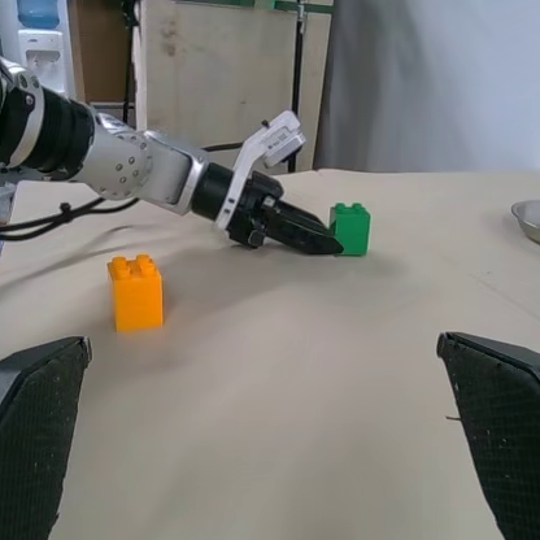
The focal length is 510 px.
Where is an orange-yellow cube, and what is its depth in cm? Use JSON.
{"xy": [134, 278], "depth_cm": 32.8}
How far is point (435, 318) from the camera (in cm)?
38.2
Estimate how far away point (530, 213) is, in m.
0.590
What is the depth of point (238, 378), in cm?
30.3
